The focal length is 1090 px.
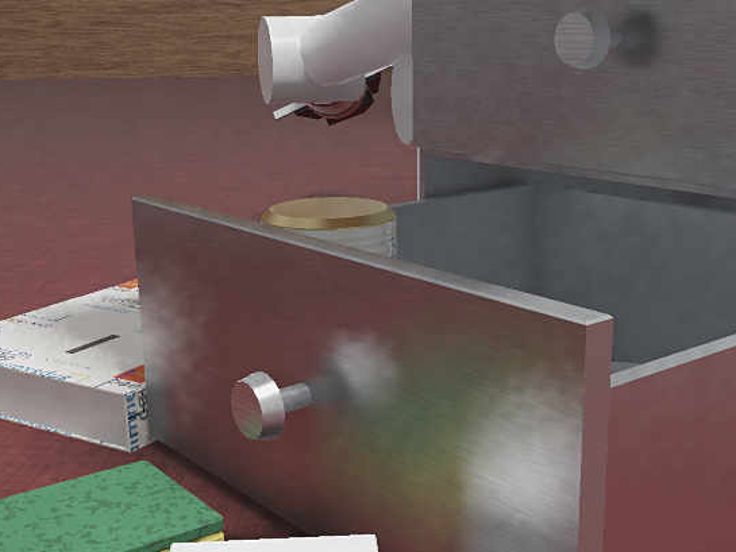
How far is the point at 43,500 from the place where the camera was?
1.402 feet

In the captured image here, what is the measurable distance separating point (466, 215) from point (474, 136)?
0.256 ft

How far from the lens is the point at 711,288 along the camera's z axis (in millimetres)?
618

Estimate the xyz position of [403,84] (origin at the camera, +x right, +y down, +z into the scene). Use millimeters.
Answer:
(27, -149, 855)

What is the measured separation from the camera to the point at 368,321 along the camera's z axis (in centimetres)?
40.5

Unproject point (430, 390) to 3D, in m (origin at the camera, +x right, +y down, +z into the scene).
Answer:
(0.022, 0.040, 0.383)

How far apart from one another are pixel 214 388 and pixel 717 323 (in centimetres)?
29.2

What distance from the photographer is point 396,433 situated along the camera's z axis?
0.403 m

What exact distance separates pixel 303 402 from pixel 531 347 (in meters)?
0.133

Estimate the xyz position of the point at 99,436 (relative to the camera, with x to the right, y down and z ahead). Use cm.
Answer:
(-14.5, 8.7, 58.6)

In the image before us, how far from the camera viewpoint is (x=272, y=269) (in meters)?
0.453

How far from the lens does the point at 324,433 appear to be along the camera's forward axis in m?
0.441

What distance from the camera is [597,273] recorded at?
0.683 m

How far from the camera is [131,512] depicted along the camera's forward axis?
1.363 feet

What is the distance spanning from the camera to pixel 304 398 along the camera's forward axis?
0.443 metres
